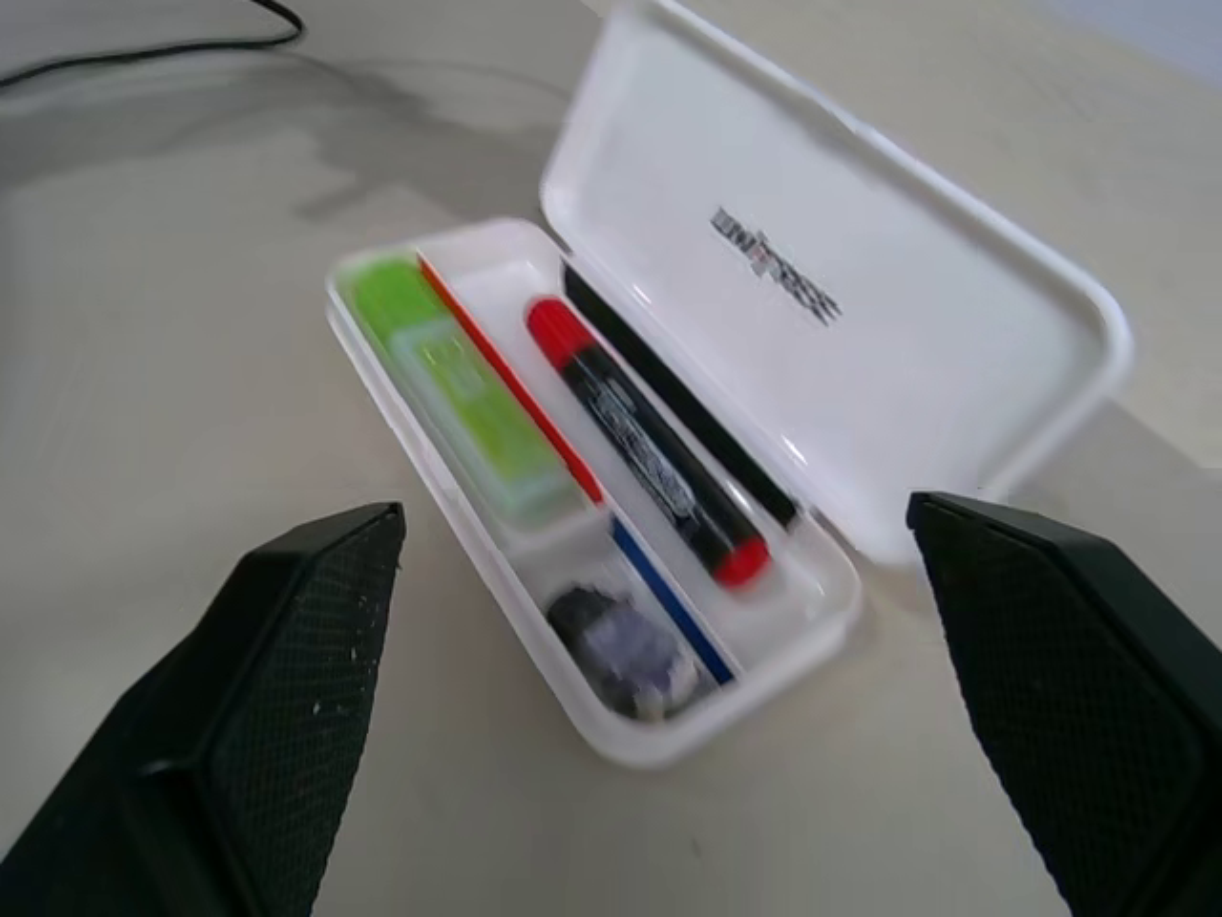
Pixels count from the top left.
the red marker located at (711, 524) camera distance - 21 centimetres
